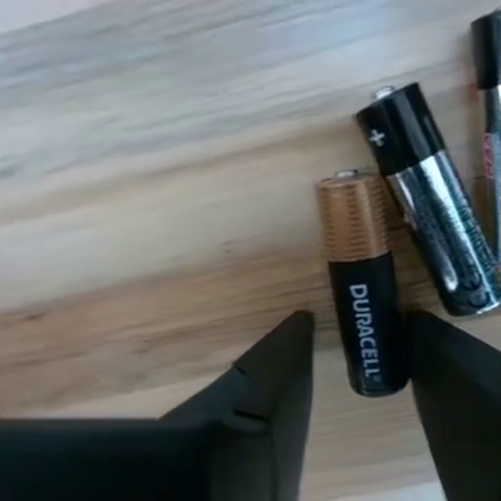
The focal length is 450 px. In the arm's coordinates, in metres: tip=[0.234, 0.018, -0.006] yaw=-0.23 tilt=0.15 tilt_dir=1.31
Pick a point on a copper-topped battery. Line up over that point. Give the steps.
Copper-topped battery: at (356, 283)
Where the gripper would land: (357, 333)
Gap right in the picture ~ -0.001 m
Gap up in the picture ~ 0.015 m
Picture right, in the arm's axes = (cos(yaw), sin(yaw)) = (cos(-0.23), sin(-0.23)) = (0.974, -0.228)
Picture up, in the arm's axes = (-sin(yaw), cos(yaw)) = (0.228, 0.974)
Move = gap right * picture right + gap up * picture up = -0.001 * (0.974, -0.228) + 0.015 * (0.228, 0.974) = (0.002, 0.015) m
Goal = tip + move = (0.234, 0.018) + (0.002, 0.015) = (0.236, 0.033) m
Length of the move = sqrt(0.002**2 + 0.015**2) = 0.015 m
Lined up before moving (within 0.02 m)? 0.015 < 0.02, so yes
